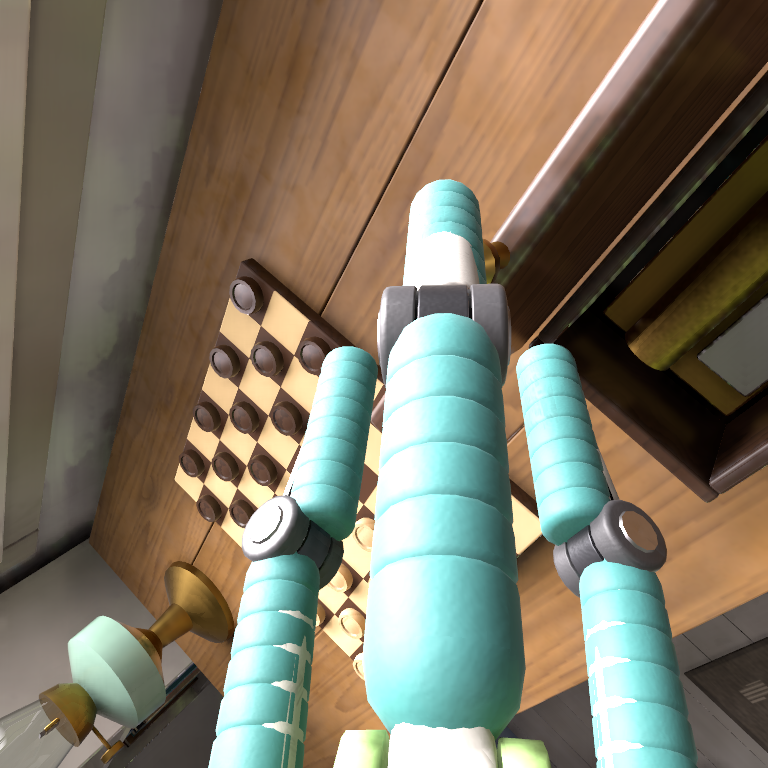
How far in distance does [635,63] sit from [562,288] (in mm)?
124

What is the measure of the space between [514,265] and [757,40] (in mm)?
95

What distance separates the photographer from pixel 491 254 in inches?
5.97

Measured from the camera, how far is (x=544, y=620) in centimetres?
45.8

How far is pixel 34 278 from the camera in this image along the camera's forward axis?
51.0 cm

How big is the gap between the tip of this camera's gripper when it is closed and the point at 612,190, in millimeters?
91

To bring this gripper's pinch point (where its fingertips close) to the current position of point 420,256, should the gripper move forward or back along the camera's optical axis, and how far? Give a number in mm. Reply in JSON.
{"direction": "back", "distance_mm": 36}

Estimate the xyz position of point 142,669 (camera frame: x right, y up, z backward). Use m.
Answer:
(-0.256, -0.303, -0.643)

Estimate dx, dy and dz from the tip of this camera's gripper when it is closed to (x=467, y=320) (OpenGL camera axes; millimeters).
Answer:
(-4, 1, 60)

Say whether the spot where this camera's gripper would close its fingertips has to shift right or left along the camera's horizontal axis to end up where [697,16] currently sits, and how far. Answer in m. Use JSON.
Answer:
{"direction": "right", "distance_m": 0.051}

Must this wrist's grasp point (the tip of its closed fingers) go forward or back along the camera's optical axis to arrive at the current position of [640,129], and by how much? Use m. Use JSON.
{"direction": "forward", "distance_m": 0.022}

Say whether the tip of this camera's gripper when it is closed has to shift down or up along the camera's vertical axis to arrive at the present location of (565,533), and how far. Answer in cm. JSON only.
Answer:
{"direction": "down", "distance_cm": 3.5}

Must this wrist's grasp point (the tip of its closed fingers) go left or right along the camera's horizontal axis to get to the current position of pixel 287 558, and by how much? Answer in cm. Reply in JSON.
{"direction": "left", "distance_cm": 3.1}

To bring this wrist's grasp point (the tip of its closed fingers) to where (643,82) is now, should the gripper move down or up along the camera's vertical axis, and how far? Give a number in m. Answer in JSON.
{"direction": "up", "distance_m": 0.059}

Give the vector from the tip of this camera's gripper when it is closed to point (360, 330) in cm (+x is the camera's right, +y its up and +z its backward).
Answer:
(-3.1, 3.3, -31.5)

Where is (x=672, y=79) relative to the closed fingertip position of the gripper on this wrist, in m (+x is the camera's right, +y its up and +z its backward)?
(0.054, 0.064, -0.010)

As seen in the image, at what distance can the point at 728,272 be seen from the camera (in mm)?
249

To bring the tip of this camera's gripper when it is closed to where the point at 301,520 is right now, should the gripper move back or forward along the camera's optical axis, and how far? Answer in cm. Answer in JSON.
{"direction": "back", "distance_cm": 1.8}

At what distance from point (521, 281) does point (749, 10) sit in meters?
0.08

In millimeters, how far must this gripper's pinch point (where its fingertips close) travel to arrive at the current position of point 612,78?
72
